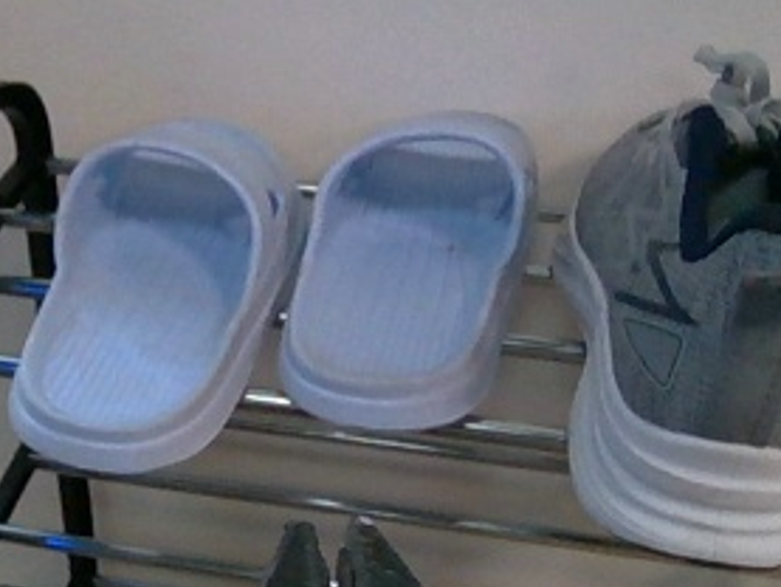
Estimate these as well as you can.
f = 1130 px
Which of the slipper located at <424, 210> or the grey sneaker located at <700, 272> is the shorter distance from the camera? the grey sneaker
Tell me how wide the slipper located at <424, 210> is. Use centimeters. 8.5 centimeters
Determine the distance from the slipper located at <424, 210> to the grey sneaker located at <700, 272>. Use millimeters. 162 millimeters
